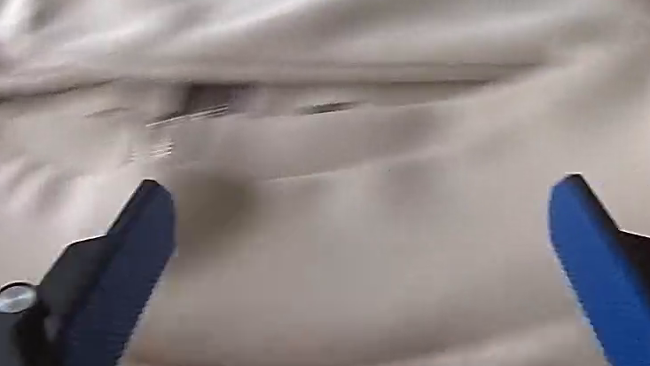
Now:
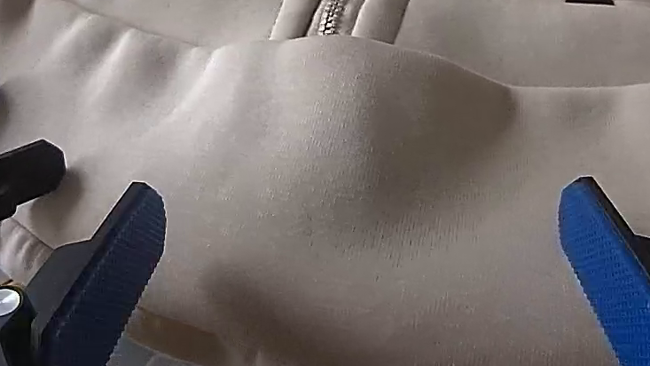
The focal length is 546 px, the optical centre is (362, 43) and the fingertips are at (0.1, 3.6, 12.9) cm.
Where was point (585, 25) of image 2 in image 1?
[324, 129]
